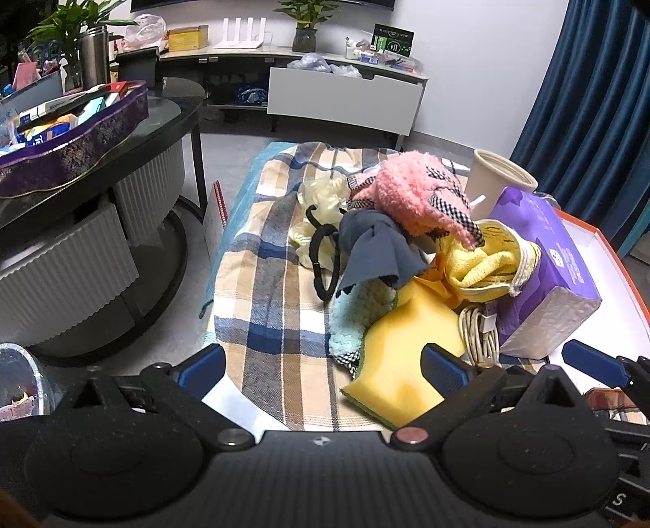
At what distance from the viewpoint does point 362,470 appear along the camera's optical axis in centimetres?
4.9

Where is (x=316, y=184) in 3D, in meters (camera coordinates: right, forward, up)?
(-0.005, 0.250, 0.079)

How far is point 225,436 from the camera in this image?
0.197 feet

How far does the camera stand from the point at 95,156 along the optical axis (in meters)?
0.261

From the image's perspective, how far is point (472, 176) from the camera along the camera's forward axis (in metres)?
0.313

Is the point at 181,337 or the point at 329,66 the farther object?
the point at 329,66

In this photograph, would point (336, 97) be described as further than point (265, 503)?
Yes

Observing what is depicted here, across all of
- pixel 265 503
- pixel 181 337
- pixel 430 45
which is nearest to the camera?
pixel 265 503

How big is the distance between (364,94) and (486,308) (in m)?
1.086

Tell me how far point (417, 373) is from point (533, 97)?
1.926 m

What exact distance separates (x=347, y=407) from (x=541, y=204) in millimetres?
285

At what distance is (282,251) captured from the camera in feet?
0.940

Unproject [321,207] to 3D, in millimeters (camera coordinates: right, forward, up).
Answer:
(-1, 240, 56)

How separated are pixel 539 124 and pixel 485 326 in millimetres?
1595

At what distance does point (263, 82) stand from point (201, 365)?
136.8 cm

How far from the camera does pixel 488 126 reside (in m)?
1.452

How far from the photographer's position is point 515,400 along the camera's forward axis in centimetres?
8.0

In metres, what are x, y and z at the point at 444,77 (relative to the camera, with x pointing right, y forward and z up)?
(0.660, 1.284, 1.083)

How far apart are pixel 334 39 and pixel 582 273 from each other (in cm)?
155.6

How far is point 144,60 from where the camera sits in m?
0.462

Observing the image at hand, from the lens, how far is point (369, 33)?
1136 mm

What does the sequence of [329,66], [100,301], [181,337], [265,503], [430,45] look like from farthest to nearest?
[430,45]
[329,66]
[181,337]
[100,301]
[265,503]

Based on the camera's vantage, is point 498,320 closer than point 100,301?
Yes
